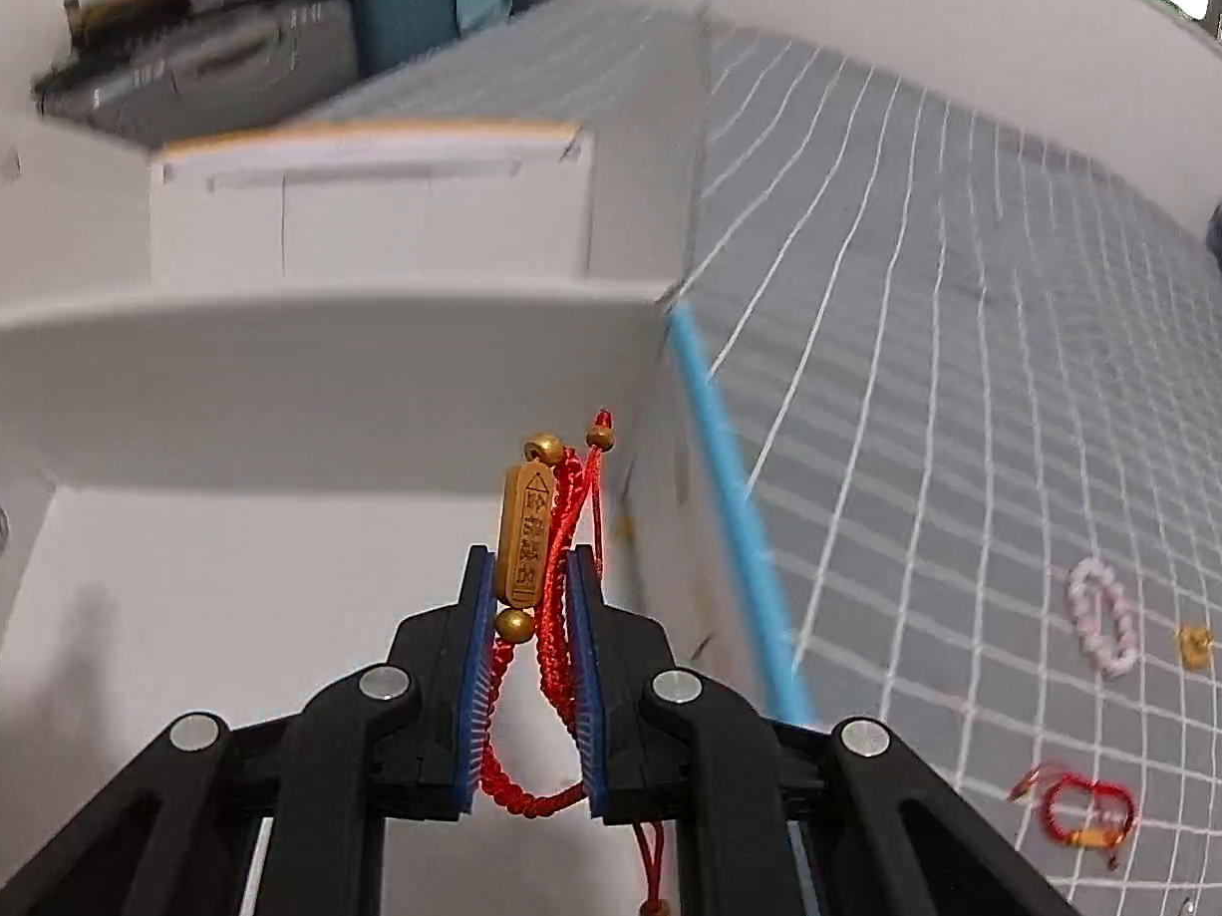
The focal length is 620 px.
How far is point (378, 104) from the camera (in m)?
0.706
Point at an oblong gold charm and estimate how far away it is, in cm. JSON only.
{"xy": [528, 488], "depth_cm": 12.5}
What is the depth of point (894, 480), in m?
0.318
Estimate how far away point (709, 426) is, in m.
0.179
